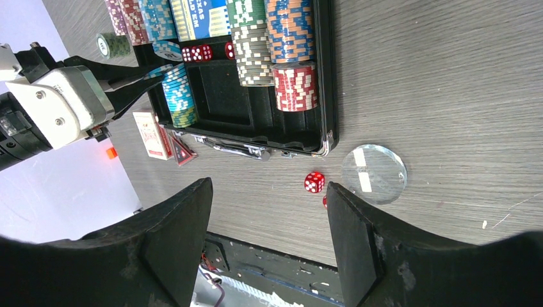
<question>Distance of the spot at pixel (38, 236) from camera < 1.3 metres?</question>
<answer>Yes.</answer>
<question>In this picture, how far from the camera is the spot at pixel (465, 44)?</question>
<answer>~192 millimetres.</answer>
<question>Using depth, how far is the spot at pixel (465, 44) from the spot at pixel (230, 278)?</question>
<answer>~564 millimetres.</answer>
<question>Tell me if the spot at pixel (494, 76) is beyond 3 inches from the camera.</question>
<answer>Yes.</answer>
